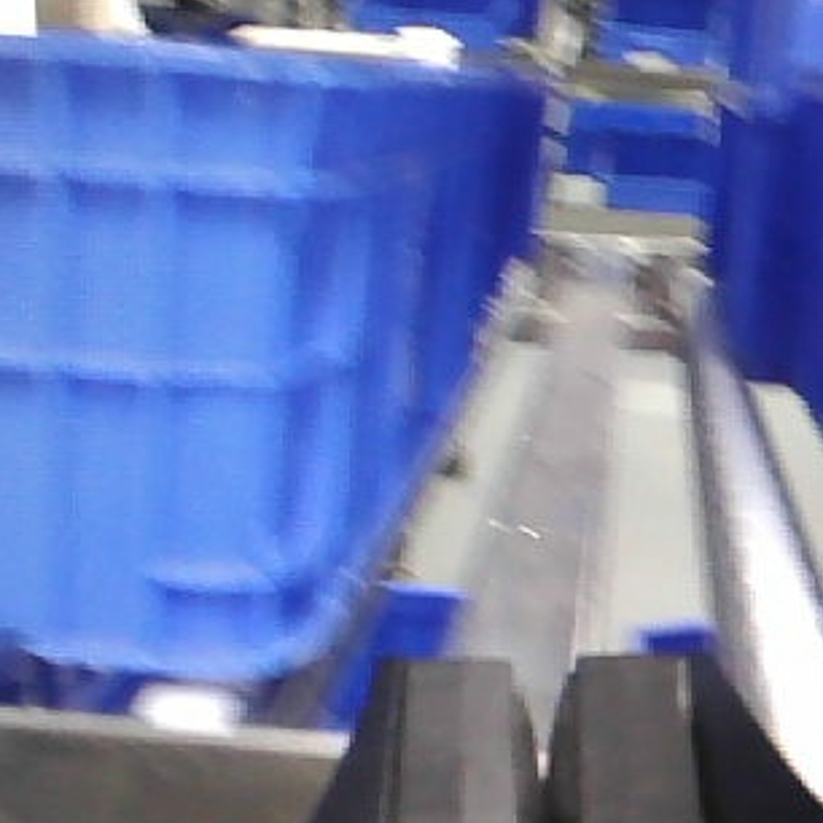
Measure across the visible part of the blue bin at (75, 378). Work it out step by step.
True size ≈ 15.8 cm
Edges: (50, 658), (106, 42)
Size in pixels = √((106 - 50)² + (658 - 42)²) = 619 px
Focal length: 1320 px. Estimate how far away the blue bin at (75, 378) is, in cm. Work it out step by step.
Depth = focal length × true size / size in pixels = 1320 × 15.8 / 619 = 33.7 cm
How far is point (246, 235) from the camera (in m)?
0.32
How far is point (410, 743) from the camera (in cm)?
9.9
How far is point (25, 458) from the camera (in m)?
0.34
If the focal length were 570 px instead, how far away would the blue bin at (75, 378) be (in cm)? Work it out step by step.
Depth = focal length × true size / size in pixels = 570 × 15.8 / 619 = 14.5 cm
